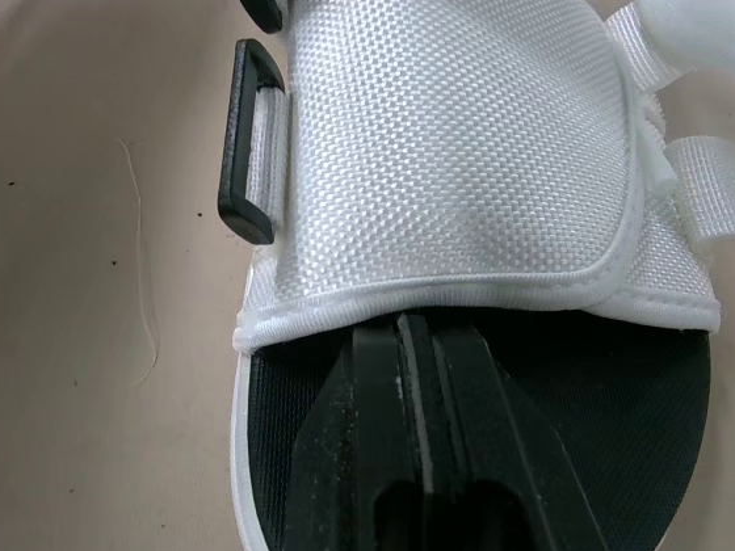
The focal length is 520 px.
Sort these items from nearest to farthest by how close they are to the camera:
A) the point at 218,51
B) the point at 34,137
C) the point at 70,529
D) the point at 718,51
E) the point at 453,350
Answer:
the point at 453,350 → the point at 70,529 → the point at 718,51 → the point at 34,137 → the point at 218,51

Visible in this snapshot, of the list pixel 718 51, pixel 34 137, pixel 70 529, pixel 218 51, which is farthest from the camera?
pixel 218 51

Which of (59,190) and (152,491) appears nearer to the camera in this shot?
(152,491)

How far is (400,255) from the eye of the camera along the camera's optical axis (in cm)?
8.4

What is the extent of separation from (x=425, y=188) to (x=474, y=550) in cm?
5.5

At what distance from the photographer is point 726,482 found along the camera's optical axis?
0.119 metres

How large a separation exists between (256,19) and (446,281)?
0.065 meters

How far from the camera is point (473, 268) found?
8.5 centimetres

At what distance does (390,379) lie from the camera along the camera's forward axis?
67 millimetres

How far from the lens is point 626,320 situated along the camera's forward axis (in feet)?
0.349

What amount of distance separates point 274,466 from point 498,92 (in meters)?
0.081

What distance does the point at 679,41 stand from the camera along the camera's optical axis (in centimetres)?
11.9

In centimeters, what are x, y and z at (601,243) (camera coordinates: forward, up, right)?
(9.6, 0.6, 4.4)

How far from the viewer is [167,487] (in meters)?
0.101

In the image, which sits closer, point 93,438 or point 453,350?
point 453,350

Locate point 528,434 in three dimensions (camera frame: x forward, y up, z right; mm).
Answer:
(61, -19, 19)

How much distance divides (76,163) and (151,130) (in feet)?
0.077

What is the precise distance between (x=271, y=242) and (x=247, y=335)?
0.74 inches

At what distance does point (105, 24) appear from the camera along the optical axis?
17.5cm

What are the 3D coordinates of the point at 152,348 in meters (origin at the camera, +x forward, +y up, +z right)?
(0.115, -0.017, -0.050)

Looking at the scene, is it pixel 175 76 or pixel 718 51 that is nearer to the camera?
pixel 718 51

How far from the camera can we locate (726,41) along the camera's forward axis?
0.379 ft

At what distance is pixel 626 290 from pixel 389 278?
0.169ft
